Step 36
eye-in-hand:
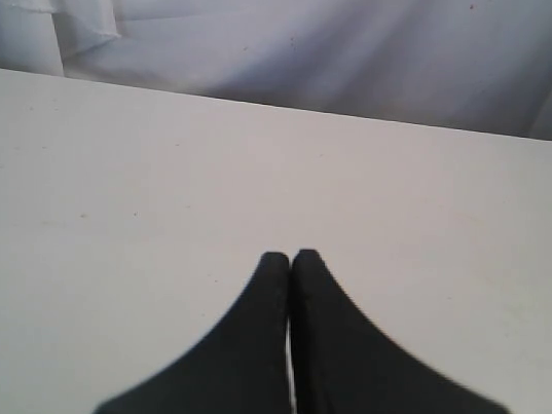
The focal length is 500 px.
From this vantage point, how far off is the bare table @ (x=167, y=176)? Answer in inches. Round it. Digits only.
20
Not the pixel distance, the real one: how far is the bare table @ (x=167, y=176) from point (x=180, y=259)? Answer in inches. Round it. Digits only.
5
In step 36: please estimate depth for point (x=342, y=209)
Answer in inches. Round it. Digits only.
20
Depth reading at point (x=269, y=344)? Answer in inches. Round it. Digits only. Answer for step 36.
3
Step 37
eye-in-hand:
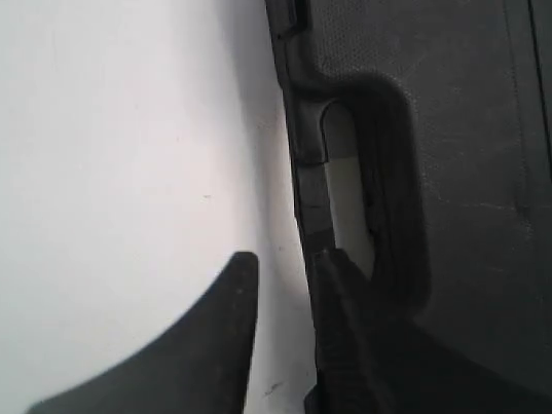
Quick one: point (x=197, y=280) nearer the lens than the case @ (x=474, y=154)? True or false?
False
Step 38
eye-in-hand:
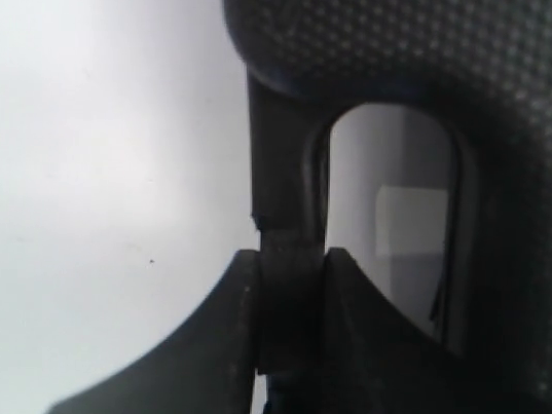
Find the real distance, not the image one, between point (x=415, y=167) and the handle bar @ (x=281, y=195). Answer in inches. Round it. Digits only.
2
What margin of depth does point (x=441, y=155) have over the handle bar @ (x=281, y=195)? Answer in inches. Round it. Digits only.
1
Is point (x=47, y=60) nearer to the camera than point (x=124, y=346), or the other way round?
point (x=47, y=60)
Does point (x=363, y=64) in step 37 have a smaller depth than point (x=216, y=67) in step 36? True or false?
True
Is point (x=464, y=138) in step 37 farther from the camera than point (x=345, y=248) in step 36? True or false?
False
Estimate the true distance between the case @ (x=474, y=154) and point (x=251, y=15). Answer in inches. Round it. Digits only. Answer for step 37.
5
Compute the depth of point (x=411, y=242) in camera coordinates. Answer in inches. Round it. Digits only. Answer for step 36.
18
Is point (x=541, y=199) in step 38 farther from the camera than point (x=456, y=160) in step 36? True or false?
False
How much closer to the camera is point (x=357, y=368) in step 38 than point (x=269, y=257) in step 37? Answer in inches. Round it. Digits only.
8
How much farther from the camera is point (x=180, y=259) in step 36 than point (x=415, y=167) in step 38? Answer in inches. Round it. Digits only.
11
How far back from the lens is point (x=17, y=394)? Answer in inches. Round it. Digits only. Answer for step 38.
8
